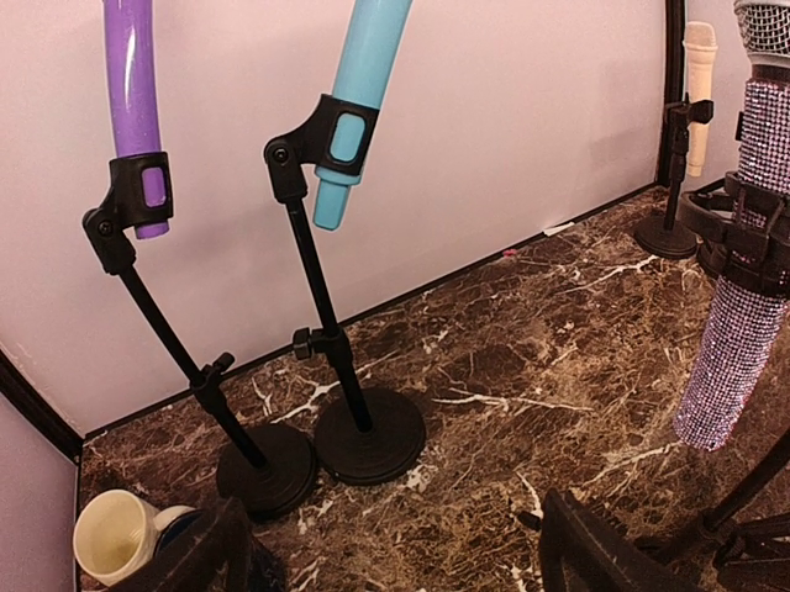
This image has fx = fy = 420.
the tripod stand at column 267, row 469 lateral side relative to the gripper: left
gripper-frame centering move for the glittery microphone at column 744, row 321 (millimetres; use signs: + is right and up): [155, 21]
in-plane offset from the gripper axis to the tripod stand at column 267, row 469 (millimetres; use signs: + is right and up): [-120, -225]
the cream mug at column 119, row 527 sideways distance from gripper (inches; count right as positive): -10.1
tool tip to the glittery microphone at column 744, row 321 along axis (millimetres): 61
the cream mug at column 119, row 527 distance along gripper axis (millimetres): 129
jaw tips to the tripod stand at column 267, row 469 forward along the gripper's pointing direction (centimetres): 22.1
